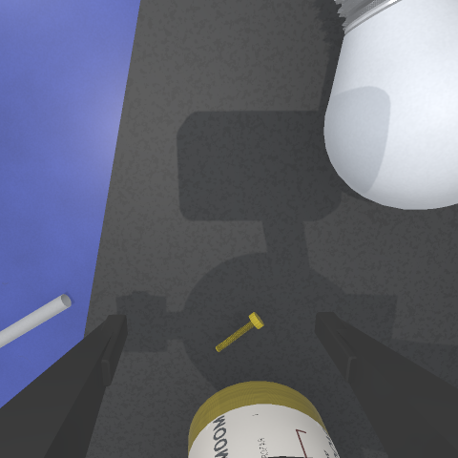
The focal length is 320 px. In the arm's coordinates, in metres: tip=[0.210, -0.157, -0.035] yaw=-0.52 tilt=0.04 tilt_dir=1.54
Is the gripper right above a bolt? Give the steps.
Bolt: at (241, 331)
Going straight down, the gripper lands at: (217, 293)
Offset right in the picture ≈ 0.010 m
Offset up in the picture ≈ -0.016 m
Picture right, in the arm's axes = (cos(yaw), sin(yaw)) = (cos(-0.52), sin(-0.52)) = (0.868, -0.497)
Picture up, in the arm's axes = (-sin(yaw), cos(yaw)) = (0.497, 0.868)
Move = offset right × picture right + offset up × picture up = 0.010 × (0.868, -0.497) + (-0.016) × (0.497, 0.868) = (0.001, -0.019) m
New position = tip + move = (0.210, -0.157) + (0.001, -0.019) = (0.211, -0.176) m
Distance to move = √(0.001² + (-0.019)²) = 0.019 m
Lined up (within 0.02 m)? 0.019 < 0.02, so yes
